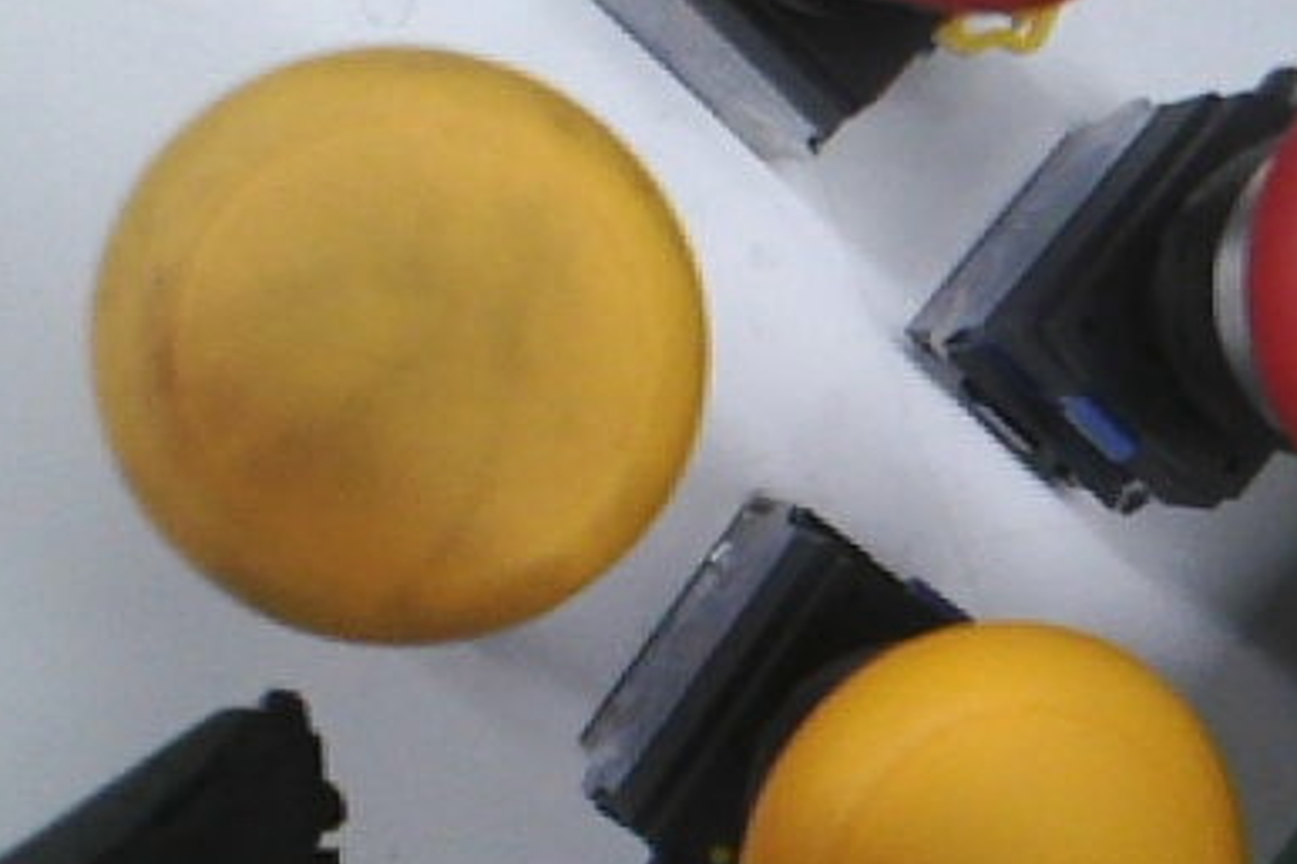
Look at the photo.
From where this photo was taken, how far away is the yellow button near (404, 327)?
4.1 inches

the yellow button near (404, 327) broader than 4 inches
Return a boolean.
false

